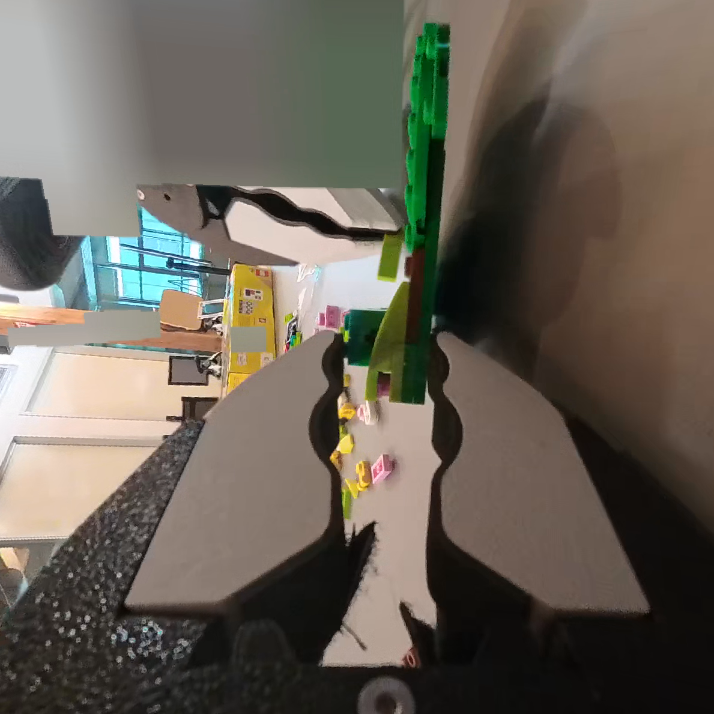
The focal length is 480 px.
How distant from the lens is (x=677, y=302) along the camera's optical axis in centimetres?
8.3

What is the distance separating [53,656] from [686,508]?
9.3 cm

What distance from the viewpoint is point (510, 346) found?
13.1 centimetres

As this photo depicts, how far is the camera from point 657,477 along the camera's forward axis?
83mm

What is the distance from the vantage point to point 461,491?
0.255 ft

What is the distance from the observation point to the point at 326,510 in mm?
75

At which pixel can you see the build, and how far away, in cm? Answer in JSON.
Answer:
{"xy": [426, 170], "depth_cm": 11.9}

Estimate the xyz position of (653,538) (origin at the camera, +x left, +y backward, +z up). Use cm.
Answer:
(-4.5, -6.9, -2.7)

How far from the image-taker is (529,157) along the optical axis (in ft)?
0.43

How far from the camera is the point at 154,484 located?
0.267ft

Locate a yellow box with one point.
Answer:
(247,317)

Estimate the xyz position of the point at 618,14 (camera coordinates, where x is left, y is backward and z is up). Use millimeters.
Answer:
(-57, -104, 74)

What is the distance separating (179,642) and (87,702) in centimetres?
1.0

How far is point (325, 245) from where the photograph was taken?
223 millimetres
